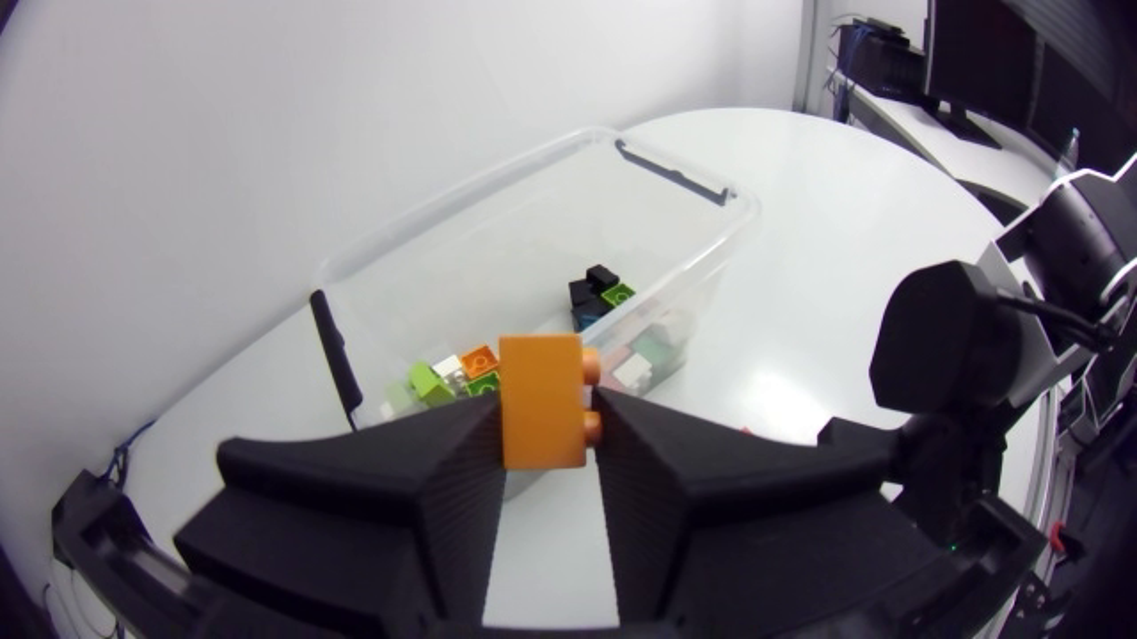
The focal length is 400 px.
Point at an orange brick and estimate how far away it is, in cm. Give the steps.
Position in the image: (542, 400)
Endpoints: (548, 333), (551, 470)
Span in the image = √((551 − 548)² + (470 − 333)²) = 137 px
True span ≈ 3.4 cm
Depth = focal length × true span / span in the image = 400 × 3.4 / 137 = 9.9 cm
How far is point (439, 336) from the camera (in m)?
0.359
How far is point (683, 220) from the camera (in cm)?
32.1
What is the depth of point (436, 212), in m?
0.301
